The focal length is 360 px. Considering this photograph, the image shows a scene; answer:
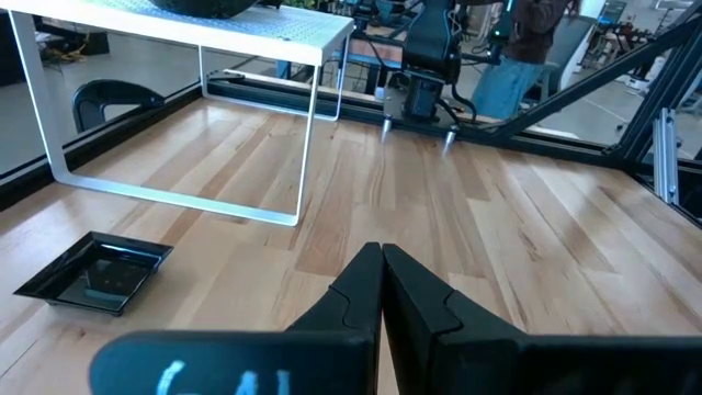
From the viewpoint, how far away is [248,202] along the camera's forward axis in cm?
34.8

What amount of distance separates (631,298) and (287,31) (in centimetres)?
37.9

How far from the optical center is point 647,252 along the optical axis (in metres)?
0.384

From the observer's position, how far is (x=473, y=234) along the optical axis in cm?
36.3

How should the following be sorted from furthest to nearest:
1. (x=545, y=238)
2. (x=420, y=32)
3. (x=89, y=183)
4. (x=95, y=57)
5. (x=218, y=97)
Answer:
1. (x=95, y=57)
2. (x=218, y=97)
3. (x=420, y=32)
4. (x=545, y=238)
5. (x=89, y=183)

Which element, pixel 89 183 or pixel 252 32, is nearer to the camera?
pixel 252 32

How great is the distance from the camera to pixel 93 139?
1.216 ft

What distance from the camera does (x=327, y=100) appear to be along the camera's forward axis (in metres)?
0.618

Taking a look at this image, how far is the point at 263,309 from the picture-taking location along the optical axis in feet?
0.787

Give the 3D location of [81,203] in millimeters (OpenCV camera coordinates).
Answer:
(-235, 3, 304)

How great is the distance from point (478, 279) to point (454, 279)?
0.023 m

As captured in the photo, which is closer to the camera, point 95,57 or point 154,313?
point 154,313

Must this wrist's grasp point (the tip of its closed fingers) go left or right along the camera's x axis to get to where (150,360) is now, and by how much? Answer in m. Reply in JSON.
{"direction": "left", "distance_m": 0.030}

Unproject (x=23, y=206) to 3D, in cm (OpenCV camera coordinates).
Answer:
(-27.0, 0.5, 28.8)

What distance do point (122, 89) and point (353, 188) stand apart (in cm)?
32.6

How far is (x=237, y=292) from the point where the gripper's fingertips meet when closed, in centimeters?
17.3

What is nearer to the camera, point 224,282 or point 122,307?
point 122,307

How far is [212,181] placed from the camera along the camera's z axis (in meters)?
0.369

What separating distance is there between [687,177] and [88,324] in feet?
2.674

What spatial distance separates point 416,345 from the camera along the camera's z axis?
0.226ft

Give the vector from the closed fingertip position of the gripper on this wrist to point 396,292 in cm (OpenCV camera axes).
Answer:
(0.0, 0.2, -2.8)

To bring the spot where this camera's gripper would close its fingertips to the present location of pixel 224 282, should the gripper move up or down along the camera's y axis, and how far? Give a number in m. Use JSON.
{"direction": "down", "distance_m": 0.040}

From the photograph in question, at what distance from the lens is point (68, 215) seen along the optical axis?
0.944 feet

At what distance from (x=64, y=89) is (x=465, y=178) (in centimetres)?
323.3

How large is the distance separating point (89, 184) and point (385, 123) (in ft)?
1.339

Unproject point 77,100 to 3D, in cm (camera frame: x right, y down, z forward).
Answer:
(-34.1, -12.3, 43.4)

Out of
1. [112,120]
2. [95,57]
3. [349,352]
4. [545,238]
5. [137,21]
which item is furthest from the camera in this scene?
[95,57]
